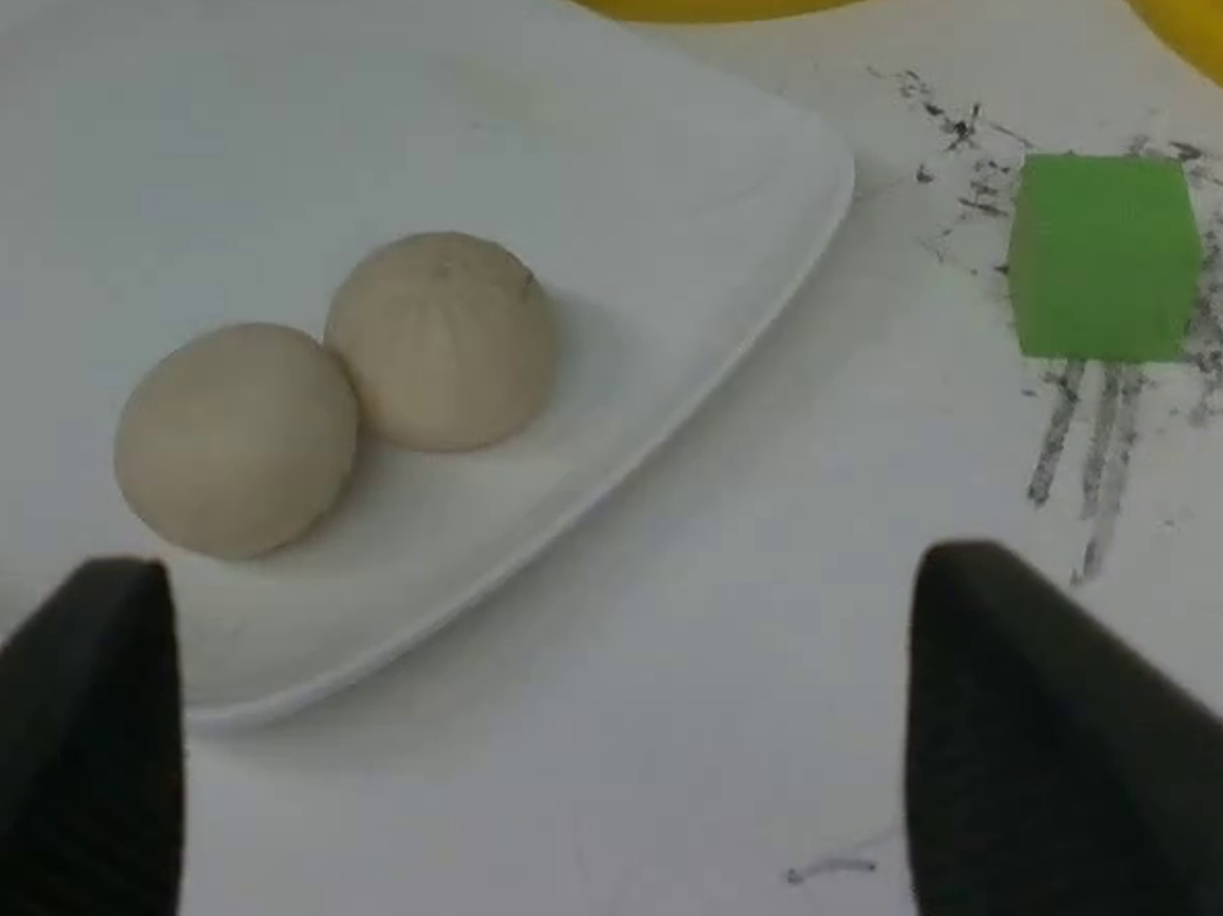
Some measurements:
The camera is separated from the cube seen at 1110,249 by 42.1 cm.
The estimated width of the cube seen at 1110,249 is 4.2 cm.
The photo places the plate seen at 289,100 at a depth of 52.7 cm.
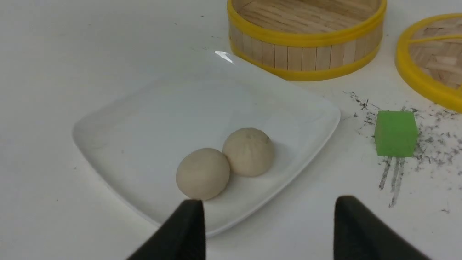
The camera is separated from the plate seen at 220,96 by 52.8 cm.
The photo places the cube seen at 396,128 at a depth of 42.2 cm.
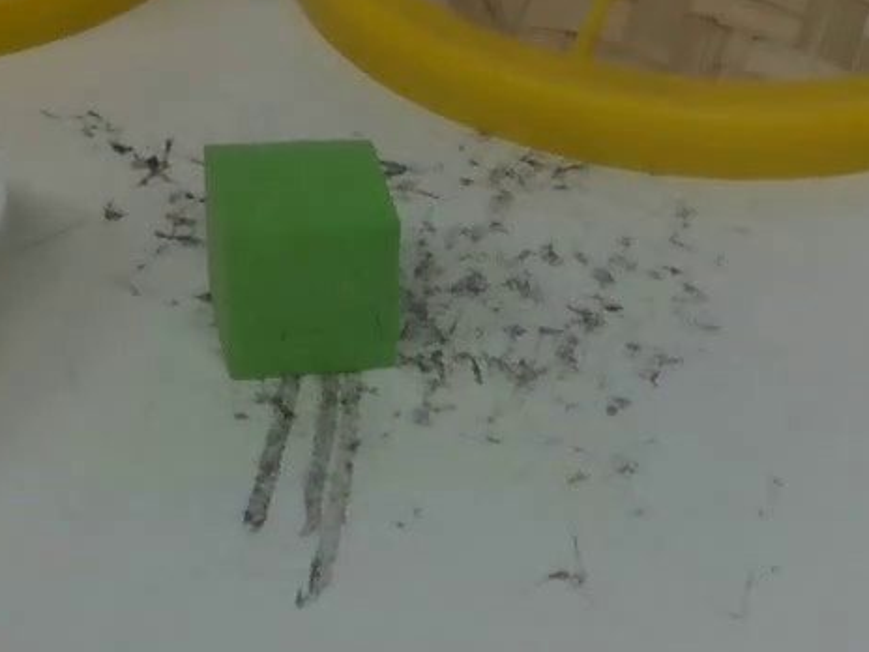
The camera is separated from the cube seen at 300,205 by 33.2 cm.
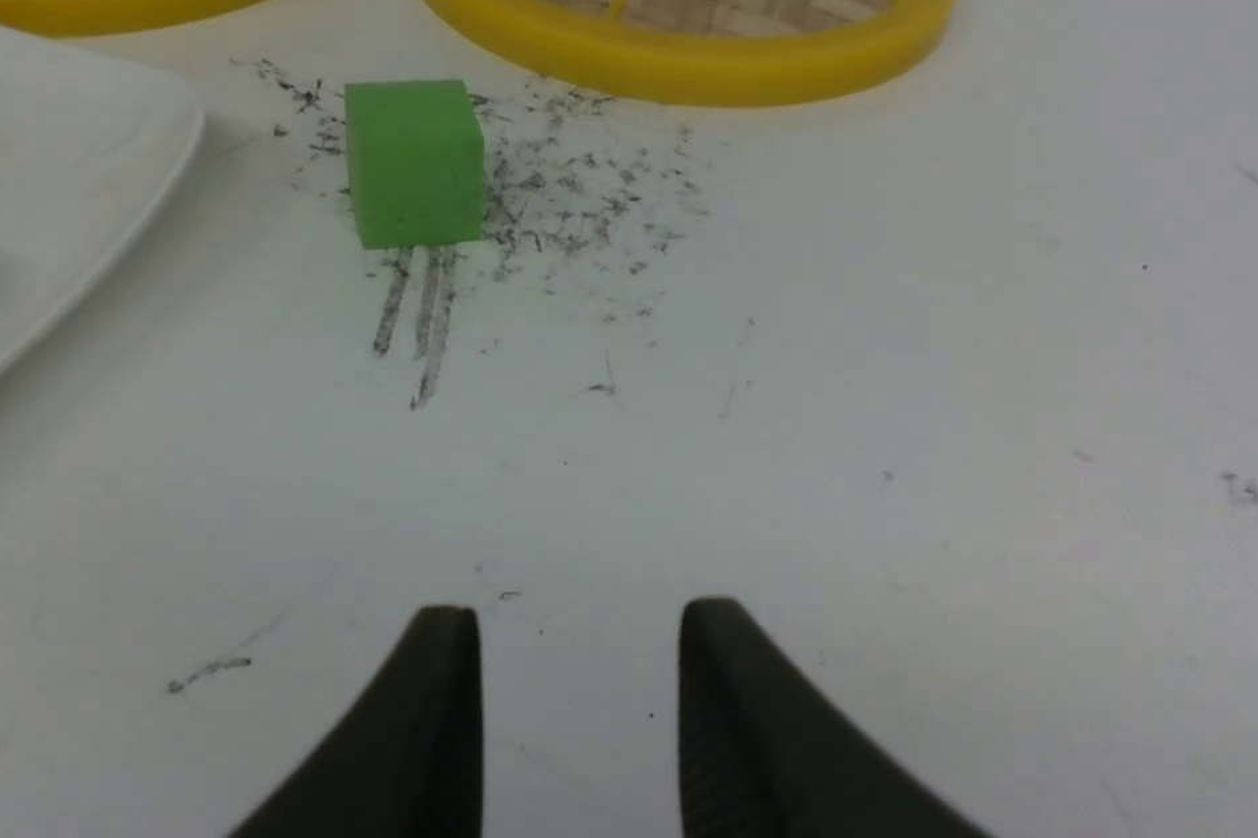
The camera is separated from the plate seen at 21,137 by 36.2 cm.
